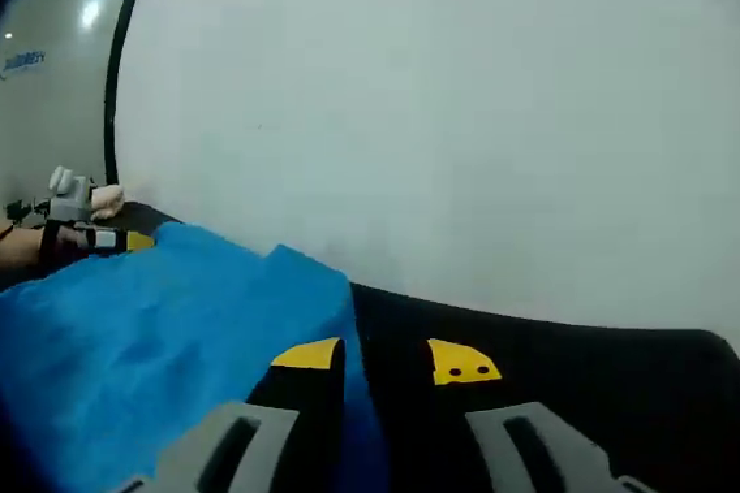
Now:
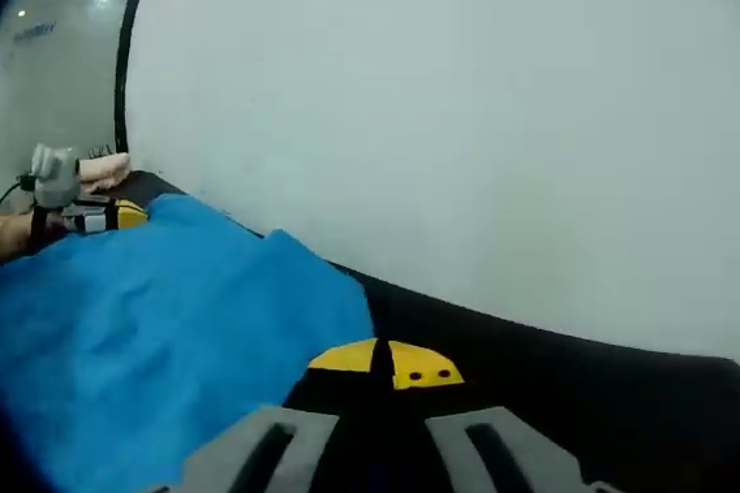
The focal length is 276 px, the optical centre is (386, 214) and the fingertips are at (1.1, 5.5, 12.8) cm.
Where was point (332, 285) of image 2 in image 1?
[327, 287]
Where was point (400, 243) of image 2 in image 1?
[381, 253]
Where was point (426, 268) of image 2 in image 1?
[406, 273]
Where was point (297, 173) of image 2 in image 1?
[285, 198]
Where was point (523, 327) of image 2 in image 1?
[512, 318]
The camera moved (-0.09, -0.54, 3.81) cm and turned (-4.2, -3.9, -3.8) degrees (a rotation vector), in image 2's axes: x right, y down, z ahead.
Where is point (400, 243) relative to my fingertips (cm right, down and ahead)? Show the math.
Same point in image 1: (381, 253)
Lens distortion: small
Corrected for the turn = (381, 253) rotated by (4.2, 3.9, 3.8) degrees = (398, 233)
Shift in y = 233 − 243 = -10 px
Pixels from centre = 233 − 214 = 19 px
Depth = (focal length × move down − pixels from centre × move ahead) / shift = (276 × (-0.54) − 19 × 3.81) / (-10) = (-149.04 − 72.39) / (-10) = -221.43 / (-10) = 22.1 cm
Right of the camera = (x − centre x) × depth / focal length = (400 − 386) × 22.1 / 276 = 1.1 cm
Down from the camera = (y − centre y) × depth / focal length = (243 − 214) × 22.1 / 276 = 2.3 cm
Offset = (right, down, depth) − fingertips = (1.1, 2.3, 22.1) − (1.1, 5.5, 12.8) = (0.0, -3.2, 9.3) cm
If I closed now, would that point be between the fingertips? no
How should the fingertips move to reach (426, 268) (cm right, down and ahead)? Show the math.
Same point in image 1: (406, 273)
Lens distortion: small
Corrected for the turn = (406, 273) rotated by (4.2, 3.9, 3.8) degrees = (421, 254)
Shift in y = 254 − 268 = -14 px
Pixels from centre = 254 − 214 = 40 px
Depth = (focal length × move down − pixels from centre × move ahead) / shift = (276 × (-0.54) − 40 × 3.81) / (-14) = (-149.04 − 152.4) / (-14) = -301.44 / (-14) = 21.5 cm
Right of the camera = (x − centre x) × depth / focal length = (426 − 386) × 21.5 / 276 = 3.1 cm
Down from the camera = (y − centre y) × depth / focal length = (268 − 214) × 21.5 / 276 = 4.2 cm
Offset = (right, down, depth) − fingertips = (3.1, 4.2, 21.5) − (1.1, 5.5, 12.8) = (2.0, -1.3, 8.7) cm
If I closed now, would that point be between the fingertips? no
